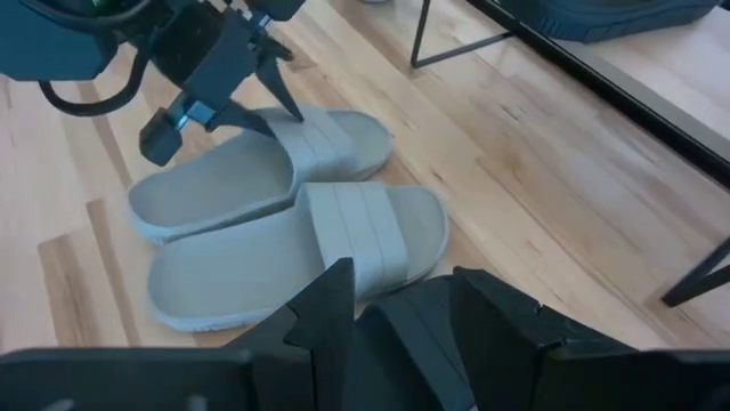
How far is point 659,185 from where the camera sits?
16.94 inches

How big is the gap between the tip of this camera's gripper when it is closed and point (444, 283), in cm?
19.6

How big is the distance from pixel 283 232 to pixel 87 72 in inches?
6.87

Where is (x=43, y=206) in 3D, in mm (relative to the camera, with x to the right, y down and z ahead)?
(-305, -2, 345)

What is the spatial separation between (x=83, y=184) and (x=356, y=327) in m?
0.307

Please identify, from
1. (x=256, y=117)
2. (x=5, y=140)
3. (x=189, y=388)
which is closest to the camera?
(x=189, y=388)

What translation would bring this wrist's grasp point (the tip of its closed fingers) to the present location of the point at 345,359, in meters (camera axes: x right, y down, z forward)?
(-0.016, 0.018, -0.020)

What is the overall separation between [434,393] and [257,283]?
15.6 centimetres

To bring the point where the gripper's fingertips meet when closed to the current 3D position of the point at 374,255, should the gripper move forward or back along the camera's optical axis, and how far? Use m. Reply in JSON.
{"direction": "forward", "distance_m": 0.177}

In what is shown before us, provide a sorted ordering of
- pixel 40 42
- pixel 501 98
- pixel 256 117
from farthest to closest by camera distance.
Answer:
pixel 501 98 → pixel 256 117 → pixel 40 42

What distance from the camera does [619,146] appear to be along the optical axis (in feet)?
1.519

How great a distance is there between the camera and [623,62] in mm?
299

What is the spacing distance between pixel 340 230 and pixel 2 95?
444mm

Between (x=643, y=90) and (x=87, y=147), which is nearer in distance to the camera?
(x=643, y=90)

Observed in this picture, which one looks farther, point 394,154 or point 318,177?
point 394,154

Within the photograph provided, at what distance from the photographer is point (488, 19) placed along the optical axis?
2.011ft

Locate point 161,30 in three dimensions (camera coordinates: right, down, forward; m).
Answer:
(-0.143, -0.123, 0.254)

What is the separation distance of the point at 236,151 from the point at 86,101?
0.222 metres

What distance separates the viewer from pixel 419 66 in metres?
0.518

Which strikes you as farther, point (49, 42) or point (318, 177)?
point (318, 177)

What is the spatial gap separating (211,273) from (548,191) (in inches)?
13.91

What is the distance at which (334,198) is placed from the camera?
305 millimetres

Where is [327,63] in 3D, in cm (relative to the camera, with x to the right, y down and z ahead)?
(-5.4, -19.9, 50.7)

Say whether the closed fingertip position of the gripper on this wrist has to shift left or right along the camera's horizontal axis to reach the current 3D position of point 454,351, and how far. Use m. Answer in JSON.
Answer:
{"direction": "right", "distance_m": 0.047}

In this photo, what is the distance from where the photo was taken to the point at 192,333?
0.958 feet

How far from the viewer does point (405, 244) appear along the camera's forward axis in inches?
12.84

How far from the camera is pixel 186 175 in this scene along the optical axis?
1.121 ft
